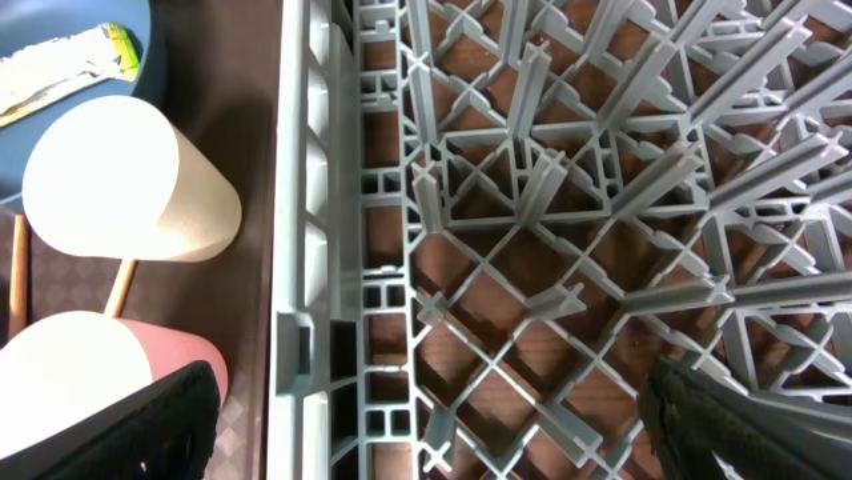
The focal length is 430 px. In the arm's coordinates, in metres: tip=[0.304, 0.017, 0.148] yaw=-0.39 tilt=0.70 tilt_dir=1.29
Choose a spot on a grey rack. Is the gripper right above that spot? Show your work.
Grey rack: pixel (534, 240)
Spot straight below the gripper: (448, 371)
Gap right in the image ≈ 0.051 m
Gap up in the image ≈ 0.075 m
Image right, in the arm's axes = (cos(yaw), sin(yaw)) = (cos(-0.39), sin(-0.39)) = (0.925, -0.380)
Image up, in the arm's axes = (-sin(yaw), cos(yaw)) = (0.380, 0.925)
Move = gap right × image right + gap up × image up = 0.051 × (0.925, -0.380) + 0.075 × (0.380, 0.925) = (0.076, 0.050) m
Target = tip + move = (0.304, 0.017) + (0.076, 0.050) = (0.380, 0.067) m
Length of the move = √(0.076² + 0.050²) = 0.091 m
Lined up (within 0.02 m)? 0.091 ≥ 0.02, so no
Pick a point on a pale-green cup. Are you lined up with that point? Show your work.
Pale-green cup: pixel (127, 180)
Spot straight below the gripper: (448, 371)
Gap right in the image ≈ -0.141 m
Gap up in the image ≈ 0.084 m
Image right, in the arm's axes = (cos(yaw), sin(yaw)) = (cos(-0.39), sin(-0.39)) = (0.925, -0.380)
Image up, in the arm's axes = (-sin(yaw), cos(yaw)) = (0.380, 0.925)
Move = gap right × image right + gap up × image up = -0.141 × (0.925, -0.380) + 0.084 × (0.380, 0.925) = (-0.099, 0.131) m
Target = tip + move = (0.304, 0.017) + (-0.099, 0.131) = (0.205, 0.148) m
Length of the move = √((-0.099)² + 0.131²) = 0.164 m
Lined up (within 0.02 m)? 0.164 ≥ 0.02, so no
